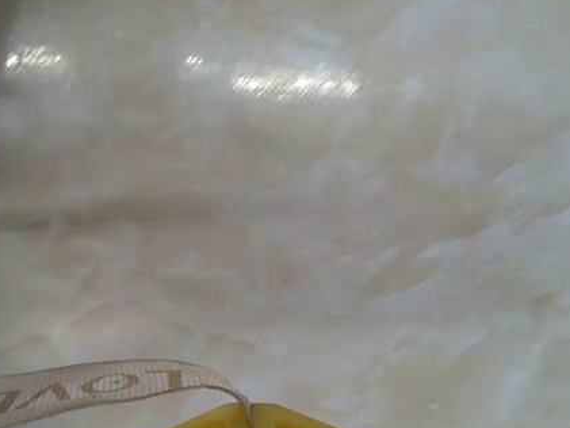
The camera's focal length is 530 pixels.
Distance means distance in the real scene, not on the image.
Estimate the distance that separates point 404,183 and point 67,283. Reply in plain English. A string stretched from point 404,183 to point 67,283 would measure 4.5 inches.
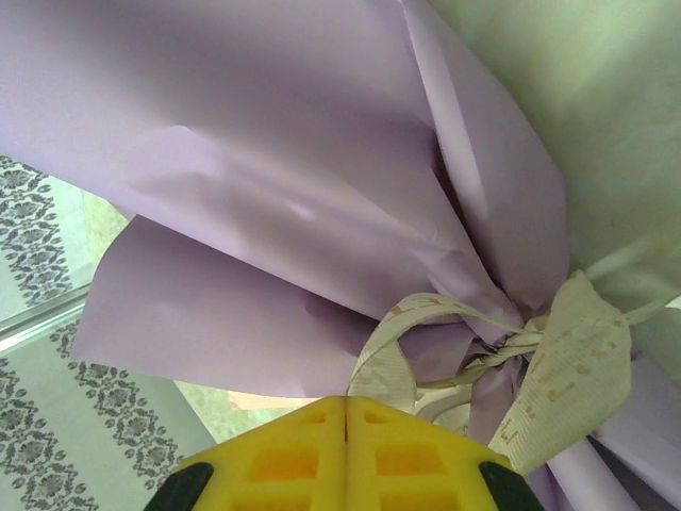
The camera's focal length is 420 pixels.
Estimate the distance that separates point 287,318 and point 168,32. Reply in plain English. A string stretched from point 287,318 to point 168,32 would measure 3.5 inches.
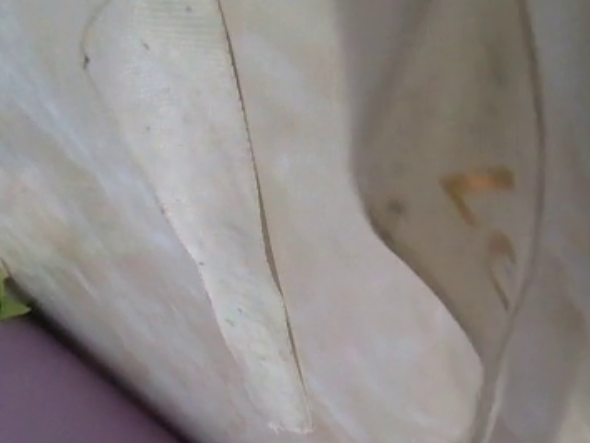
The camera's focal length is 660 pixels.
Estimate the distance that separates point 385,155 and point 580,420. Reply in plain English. A string stretched from point 385,155 to point 580,420 would measure 2.0 inches.
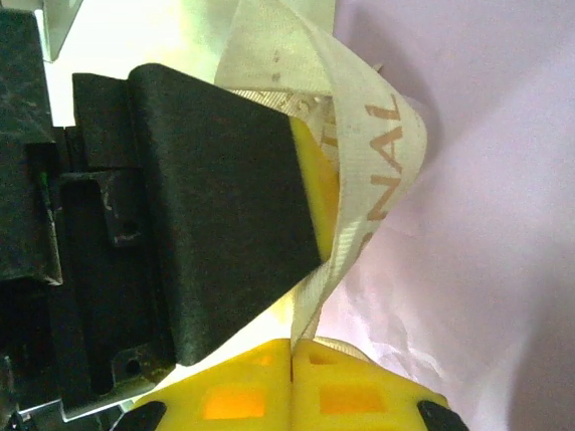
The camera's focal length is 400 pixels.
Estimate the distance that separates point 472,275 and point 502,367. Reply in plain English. A string stretched from point 472,275 to point 502,367 would measure 1.0 inches.
